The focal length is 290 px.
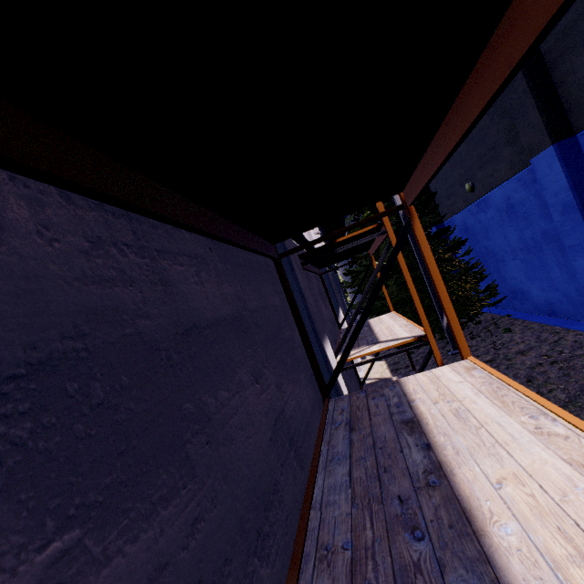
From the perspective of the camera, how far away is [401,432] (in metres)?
2.46

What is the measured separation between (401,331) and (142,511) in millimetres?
5963

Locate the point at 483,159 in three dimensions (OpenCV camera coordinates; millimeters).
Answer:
(7156, -4970, 10930)

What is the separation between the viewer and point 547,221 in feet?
29.3

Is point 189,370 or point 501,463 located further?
point 501,463

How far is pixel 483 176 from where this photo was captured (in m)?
11.3

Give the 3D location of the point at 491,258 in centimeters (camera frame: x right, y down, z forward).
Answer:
(888, -148, 1301)

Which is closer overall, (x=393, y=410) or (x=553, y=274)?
(x=393, y=410)

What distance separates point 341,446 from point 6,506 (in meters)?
2.37

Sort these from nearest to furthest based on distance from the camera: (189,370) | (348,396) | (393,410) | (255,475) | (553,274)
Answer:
(189,370), (255,475), (393,410), (348,396), (553,274)

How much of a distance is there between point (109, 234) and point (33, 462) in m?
0.87

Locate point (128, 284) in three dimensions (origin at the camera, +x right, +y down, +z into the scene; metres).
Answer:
(-0.71, -0.03, 1.26)

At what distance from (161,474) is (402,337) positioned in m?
5.33

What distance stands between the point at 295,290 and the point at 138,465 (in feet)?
11.1

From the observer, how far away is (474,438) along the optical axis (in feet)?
6.73

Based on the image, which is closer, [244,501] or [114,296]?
[114,296]

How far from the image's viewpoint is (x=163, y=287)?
1494 millimetres

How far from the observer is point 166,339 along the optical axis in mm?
1372

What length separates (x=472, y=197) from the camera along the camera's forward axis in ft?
41.7

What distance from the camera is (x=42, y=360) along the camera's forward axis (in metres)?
0.83

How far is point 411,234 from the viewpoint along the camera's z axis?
34.6 feet

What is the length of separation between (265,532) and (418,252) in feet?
34.3

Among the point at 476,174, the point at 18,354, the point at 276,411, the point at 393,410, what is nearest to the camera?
the point at 18,354
